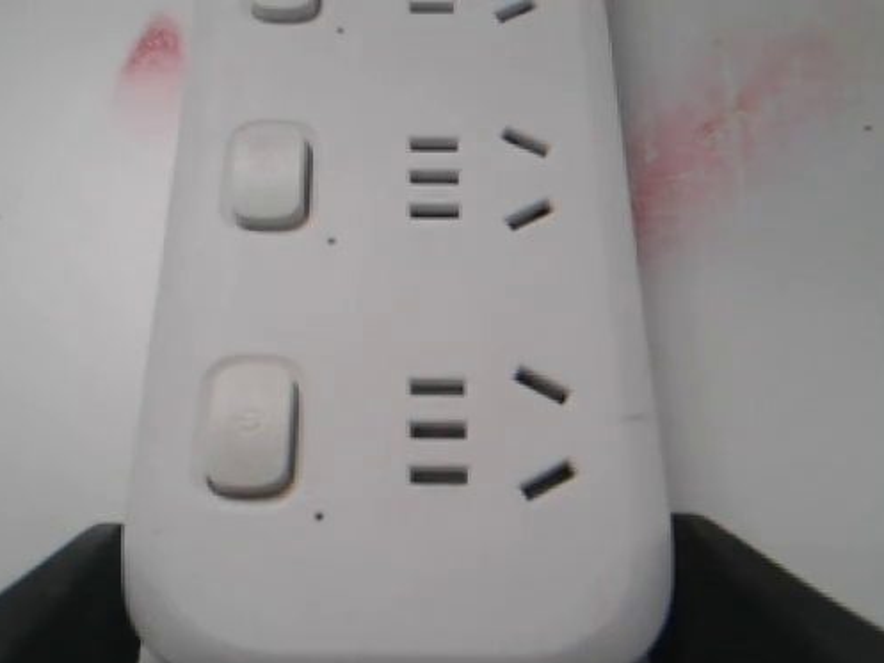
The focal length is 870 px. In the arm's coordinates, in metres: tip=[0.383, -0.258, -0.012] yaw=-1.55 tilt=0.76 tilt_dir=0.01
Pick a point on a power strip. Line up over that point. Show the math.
Power strip: at (409, 587)
Where the gripper would land: (400, 620)
Offset right in the picture ≈ 0.001 m
Offset up in the picture ≈ 0.001 m
Picture right, in the arm's axes = (cos(yaw), sin(yaw)) = (cos(-1.55), sin(-1.55)) = (0.021, -1.000)
Picture up, in the arm's axes = (-sin(yaw), cos(yaw)) = (1.000, 0.021)
Move = offset right × picture right + offset up × picture up = 0.001 × (0.021, -1.000) + 0.001 × (1.000, 0.021) = (0.001, -0.001) m
New position = tip + move = (0.383, -0.258) + (0.001, -0.001) = (0.384, -0.259) m
Distance to move = √(0.001² + (-0.001)²) = 0.001 m
Lined up to begin with (within 0.02 m)? 0.001 < 0.02, so yes
